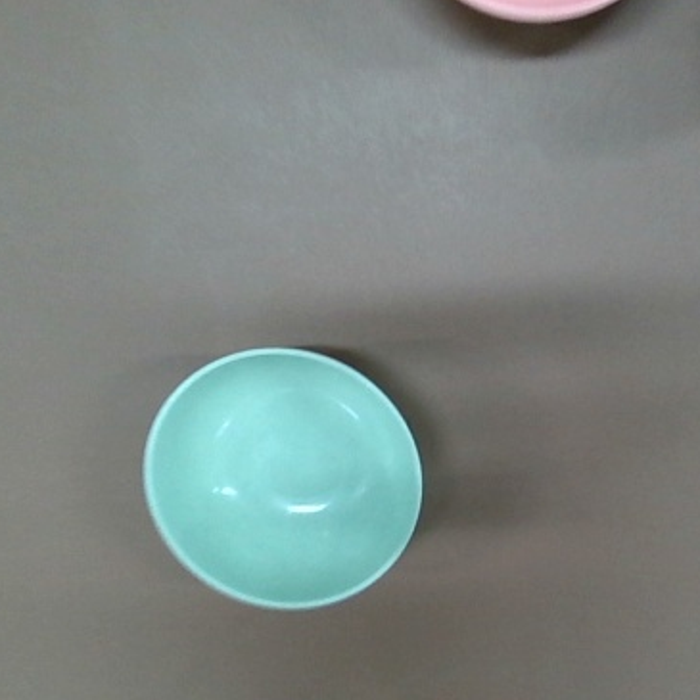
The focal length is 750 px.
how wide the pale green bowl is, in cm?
13.6

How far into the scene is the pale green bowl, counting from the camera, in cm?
40.2

